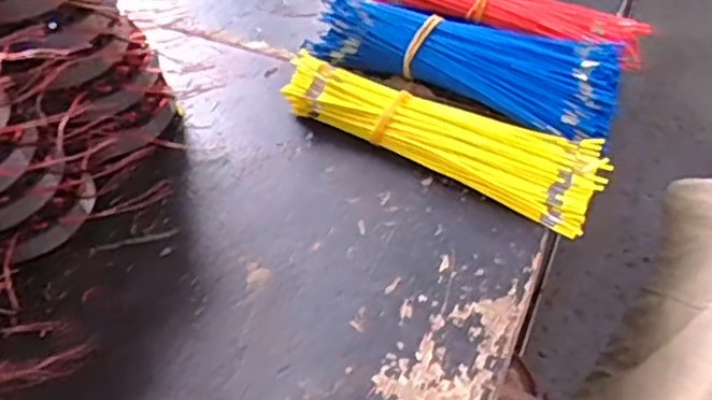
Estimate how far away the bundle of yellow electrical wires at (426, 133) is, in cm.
52.6
